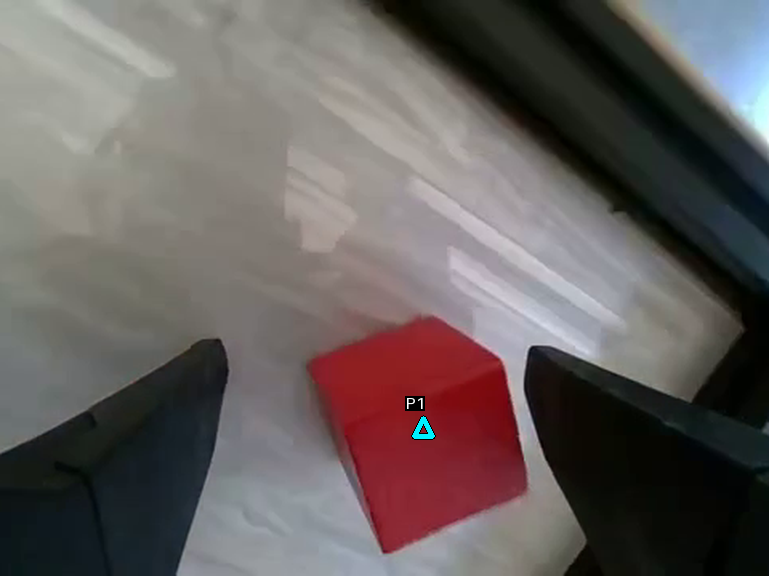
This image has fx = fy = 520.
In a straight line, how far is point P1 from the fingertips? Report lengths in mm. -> 24 mm.
